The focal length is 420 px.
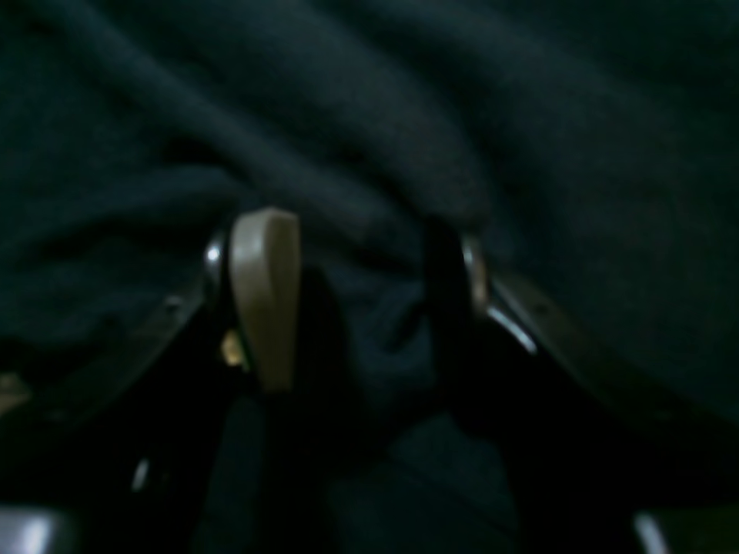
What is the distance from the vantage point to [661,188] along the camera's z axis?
12.0 cm

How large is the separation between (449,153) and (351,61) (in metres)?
0.039

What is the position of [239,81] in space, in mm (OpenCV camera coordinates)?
(-38, -57, 123)

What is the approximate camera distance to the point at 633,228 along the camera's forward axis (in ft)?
0.388

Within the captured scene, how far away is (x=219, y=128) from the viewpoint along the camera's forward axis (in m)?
0.122

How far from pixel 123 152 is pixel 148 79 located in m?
0.023

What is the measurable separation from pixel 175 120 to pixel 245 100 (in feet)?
0.069

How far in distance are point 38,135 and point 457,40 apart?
130 mm

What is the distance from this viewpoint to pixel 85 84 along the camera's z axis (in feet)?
0.417

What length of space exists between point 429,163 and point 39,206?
118 mm

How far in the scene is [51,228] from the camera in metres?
0.124

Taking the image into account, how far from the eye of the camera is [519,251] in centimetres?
12.1

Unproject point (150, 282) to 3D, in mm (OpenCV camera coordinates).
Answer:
(-66, 2, 125)

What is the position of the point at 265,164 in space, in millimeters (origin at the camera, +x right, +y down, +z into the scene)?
(-30, -32, 121)

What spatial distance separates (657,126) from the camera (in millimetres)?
123

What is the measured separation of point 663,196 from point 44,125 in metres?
0.185

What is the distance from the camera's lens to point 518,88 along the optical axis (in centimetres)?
12.0

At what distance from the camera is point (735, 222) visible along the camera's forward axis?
120 millimetres
